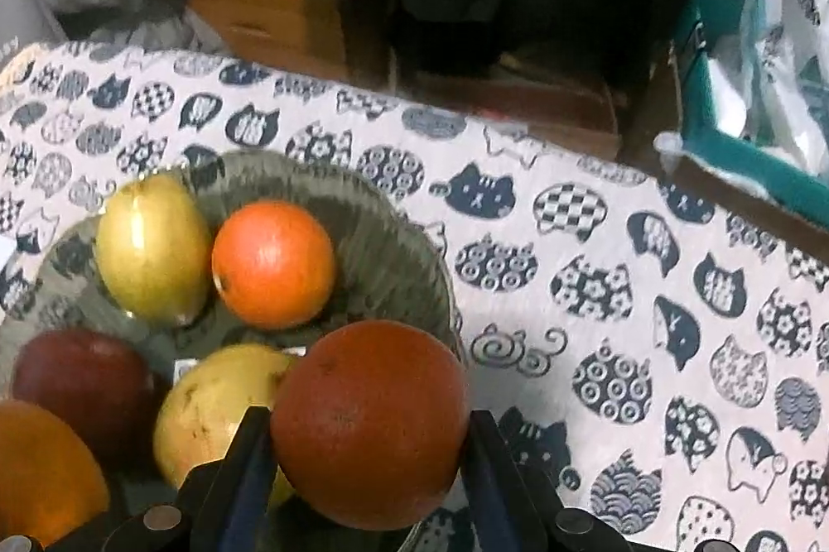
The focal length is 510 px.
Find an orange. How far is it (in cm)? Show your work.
Pixel: (272, 259)
Endpoints: (273, 200), (273, 330)
Span in the image = 330 - 200 = 130 px
Real span: about 6.1 cm
Depth = focal length * real span / span in the image = 510 * 6.1 / 130 = 23.9 cm
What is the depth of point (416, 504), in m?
0.097
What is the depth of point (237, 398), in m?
0.180
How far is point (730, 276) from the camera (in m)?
0.235
